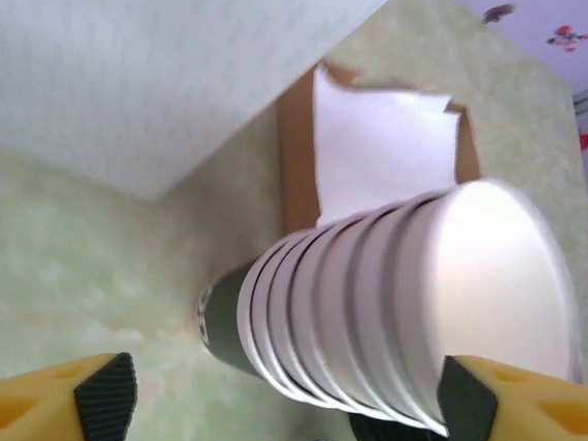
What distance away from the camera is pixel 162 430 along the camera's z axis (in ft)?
0.860

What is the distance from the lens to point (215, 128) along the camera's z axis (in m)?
0.185

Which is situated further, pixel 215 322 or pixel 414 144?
pixel 414 144

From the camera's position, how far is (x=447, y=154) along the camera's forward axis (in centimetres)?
44.6

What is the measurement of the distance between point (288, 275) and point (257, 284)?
0.088 feet

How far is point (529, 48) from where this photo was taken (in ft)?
2.267

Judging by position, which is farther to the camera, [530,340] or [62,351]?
[62,351]

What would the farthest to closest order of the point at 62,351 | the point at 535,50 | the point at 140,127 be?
the point at 535,50, the point at 62,351, the point at 140,127

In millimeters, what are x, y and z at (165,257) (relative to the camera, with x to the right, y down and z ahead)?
(-92, 27, 289)

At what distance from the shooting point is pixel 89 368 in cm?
7.9

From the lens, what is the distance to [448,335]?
11.9cm

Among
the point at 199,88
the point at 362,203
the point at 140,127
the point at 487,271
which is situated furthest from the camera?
the point at 362,203

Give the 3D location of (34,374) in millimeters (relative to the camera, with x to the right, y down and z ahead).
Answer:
(-51, 30, 77)

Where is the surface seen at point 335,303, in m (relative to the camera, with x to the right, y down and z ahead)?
(0.015, 0.030, 0.147)

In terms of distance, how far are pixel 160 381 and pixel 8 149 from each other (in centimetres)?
17.6

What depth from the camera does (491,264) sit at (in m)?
0.141

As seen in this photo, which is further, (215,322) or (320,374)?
(215,322)

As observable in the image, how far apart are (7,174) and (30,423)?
0.786ft

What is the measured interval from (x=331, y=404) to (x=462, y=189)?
4.05 inches

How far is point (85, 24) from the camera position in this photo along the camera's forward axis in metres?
0.137

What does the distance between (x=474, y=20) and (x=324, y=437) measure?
0.617 m

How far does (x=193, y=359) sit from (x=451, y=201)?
0.723 feet

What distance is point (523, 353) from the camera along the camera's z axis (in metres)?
0.140
